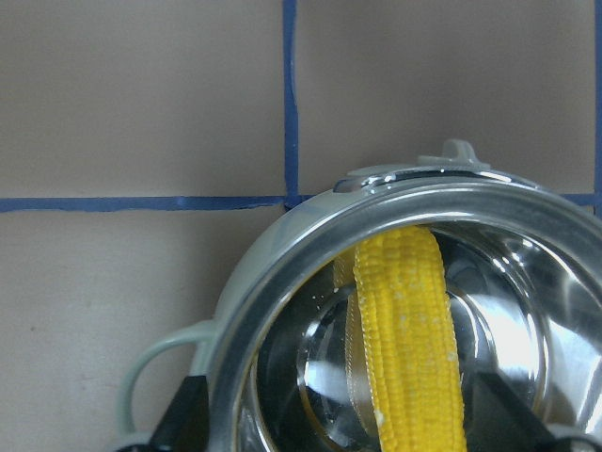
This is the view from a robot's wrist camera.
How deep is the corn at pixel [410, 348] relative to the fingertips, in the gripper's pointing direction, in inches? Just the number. 4.0
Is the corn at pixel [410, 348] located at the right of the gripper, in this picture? Yep
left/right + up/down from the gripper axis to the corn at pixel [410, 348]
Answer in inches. right by 2.1, down by 1.1
